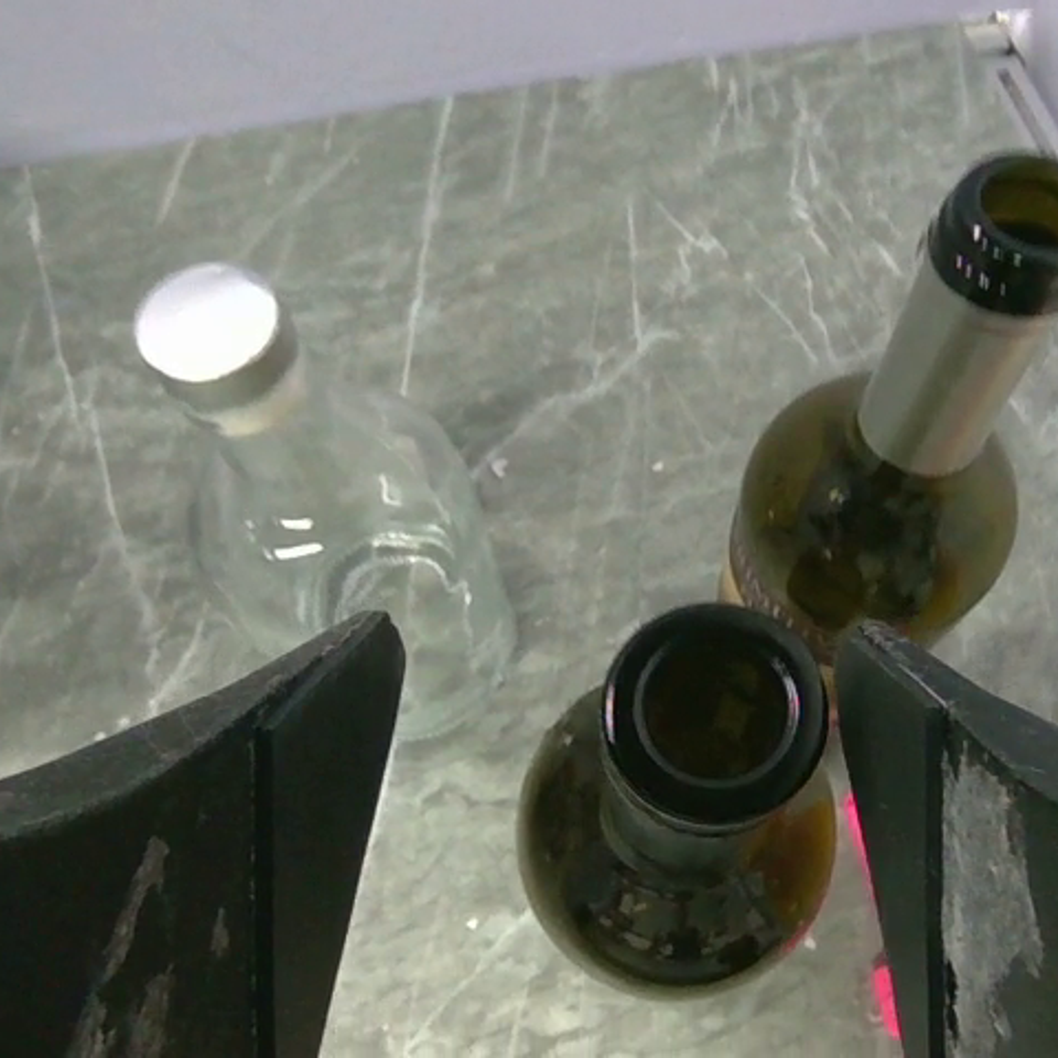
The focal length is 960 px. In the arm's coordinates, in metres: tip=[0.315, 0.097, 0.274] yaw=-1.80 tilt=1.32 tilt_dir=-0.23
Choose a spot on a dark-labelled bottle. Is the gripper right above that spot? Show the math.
Dark-labelled bottle: pixel (880, 505)
Where the gripper would land: (633, 856)
Error right in the picture: about 0.059 m
Error up in the picture: about 0.055 m
Picture right, in the arm's axes = (cos(yaw), sin(yaw)) = (cos(-1.80), sin(-1.80)) = (-0.227, -0.974)
Picture up, in the arm's axes = (-sin(yaw), cos(yaw)) = (0.974, -0.227)
Move = error right * picture right + error up * picture up = 0.059 * (-0.227, -0.974) + 0.055 * (0.974, -0.227) = (0.040, -0.070) m
Target = tip + move = (0.315, 0.097) + (0.040, -0.070) = (0.355, 0.027) m
Length of the move = sqrt(0.040^2 + (-0.070)^2) = 0.081 m
Lined up (within 0.02 m)? 0.081 >= 0.02, so no
